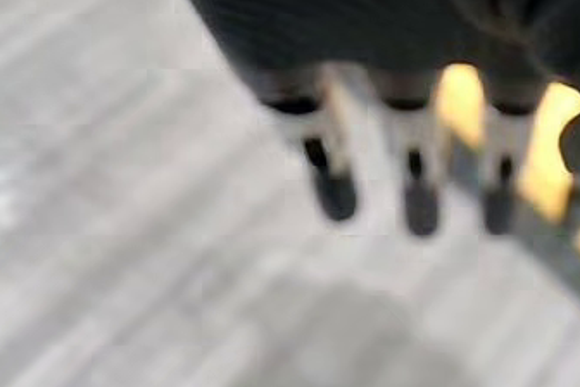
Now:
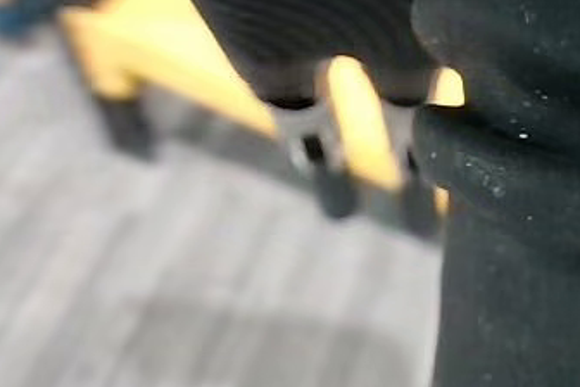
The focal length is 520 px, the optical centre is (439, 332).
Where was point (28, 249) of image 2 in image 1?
[197, 147]
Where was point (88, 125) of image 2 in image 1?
hidden
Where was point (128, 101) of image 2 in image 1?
hidden
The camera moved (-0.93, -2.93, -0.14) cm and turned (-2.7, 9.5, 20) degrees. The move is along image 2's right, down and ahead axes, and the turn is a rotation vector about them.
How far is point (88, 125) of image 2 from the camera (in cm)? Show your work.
Same point in image 1: hidden, so can't triangulate
Estimated depth ≈ 56.6 cm
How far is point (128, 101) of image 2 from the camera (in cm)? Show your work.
Same point in image 1: hidden, so can't triangulate
Estimated depth ≈ 52.2 cm
